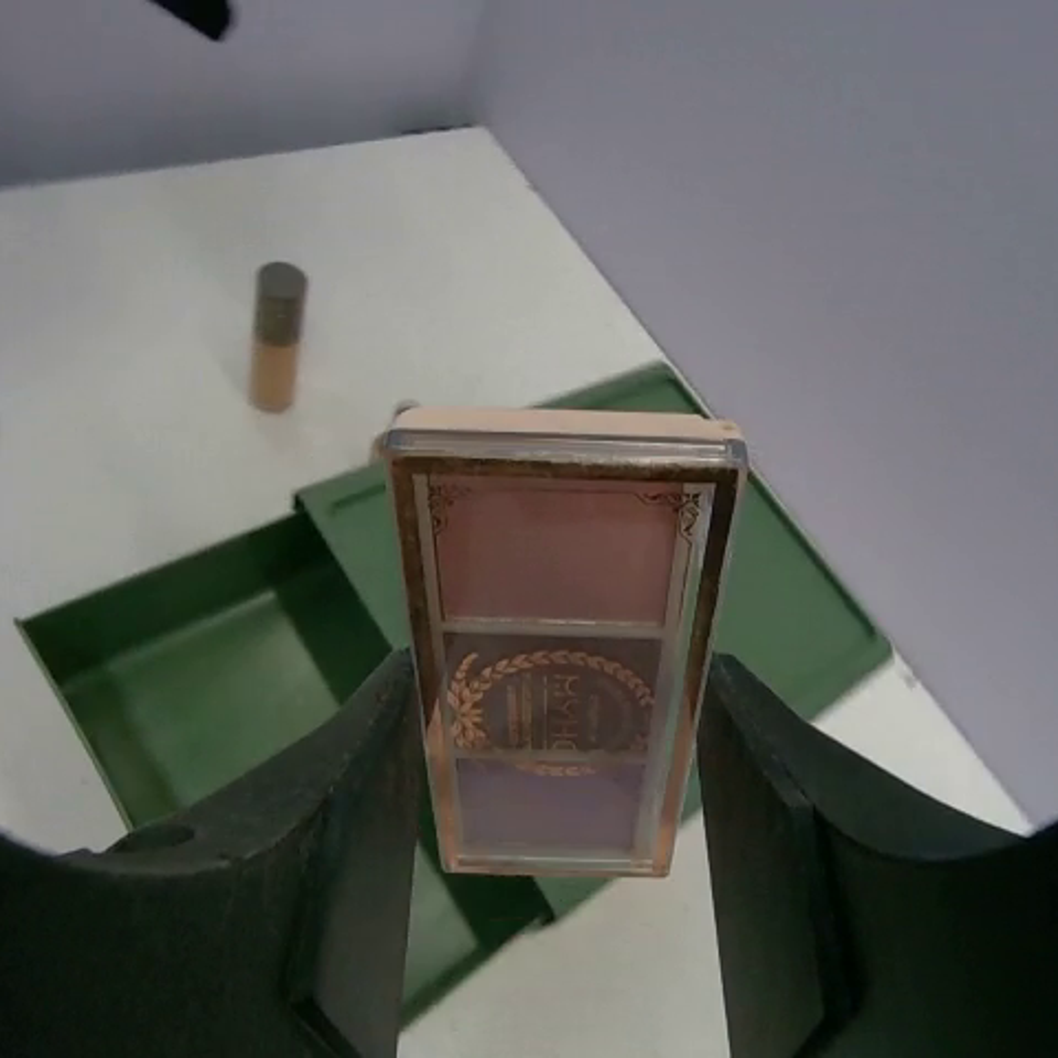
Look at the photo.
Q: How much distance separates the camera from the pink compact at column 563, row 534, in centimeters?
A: 11.4
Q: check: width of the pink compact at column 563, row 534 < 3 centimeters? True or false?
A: false
